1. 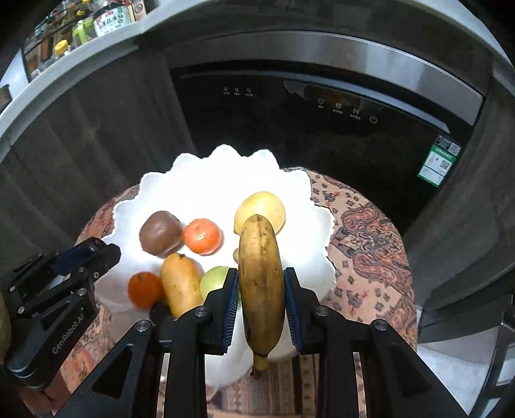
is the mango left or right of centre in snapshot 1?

Left

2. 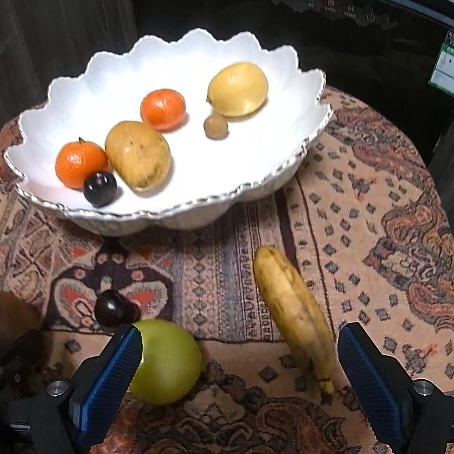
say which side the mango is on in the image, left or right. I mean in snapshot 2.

Left

